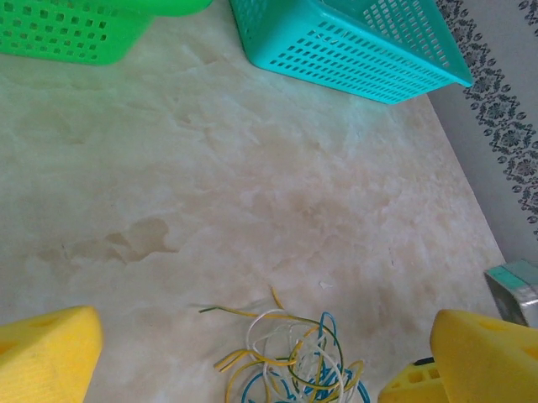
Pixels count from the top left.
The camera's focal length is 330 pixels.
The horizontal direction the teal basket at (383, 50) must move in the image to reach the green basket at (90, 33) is left.
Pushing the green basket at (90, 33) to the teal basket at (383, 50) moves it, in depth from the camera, farther
